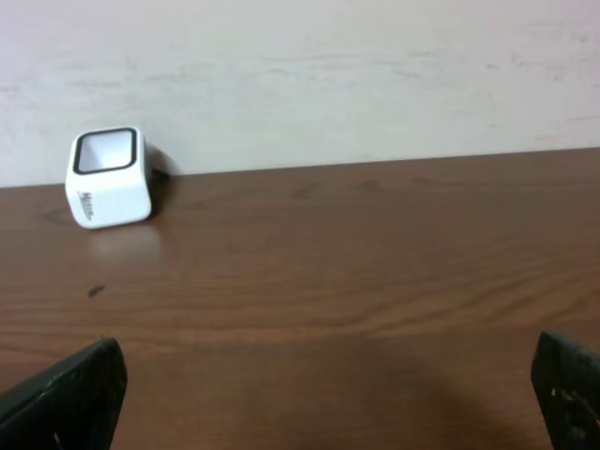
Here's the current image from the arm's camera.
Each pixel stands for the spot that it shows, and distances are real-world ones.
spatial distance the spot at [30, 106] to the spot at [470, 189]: 23.6 inches
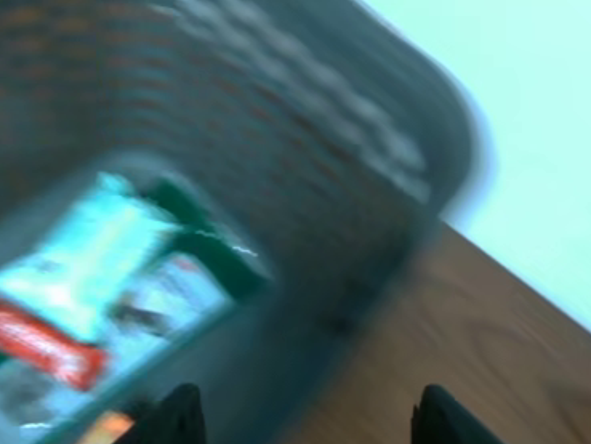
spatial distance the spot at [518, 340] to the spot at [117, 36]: 20.0 inches
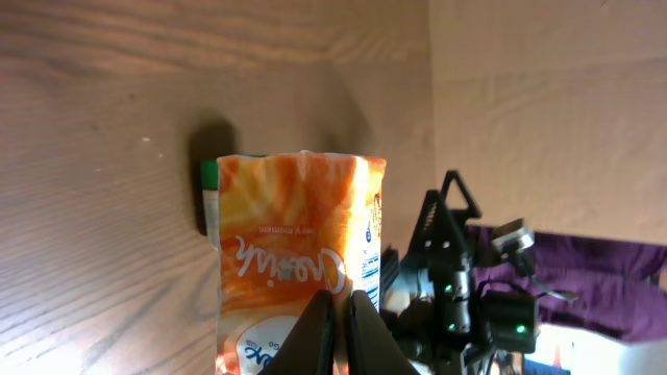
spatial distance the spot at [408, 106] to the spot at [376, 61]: 7.0 inches
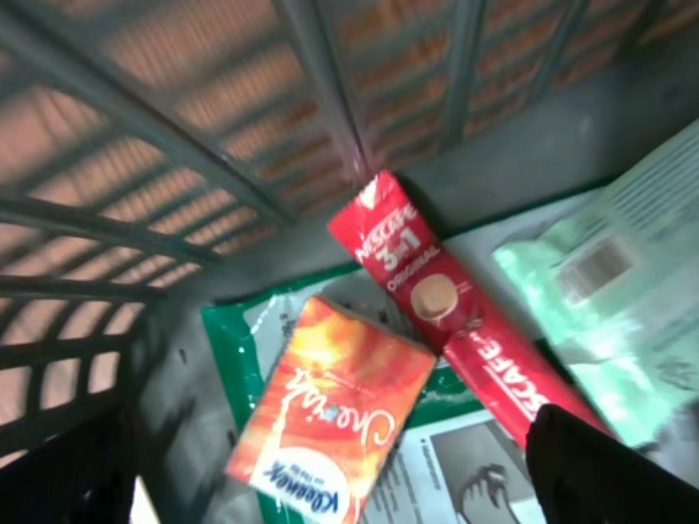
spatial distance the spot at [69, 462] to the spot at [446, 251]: 5.6 inches
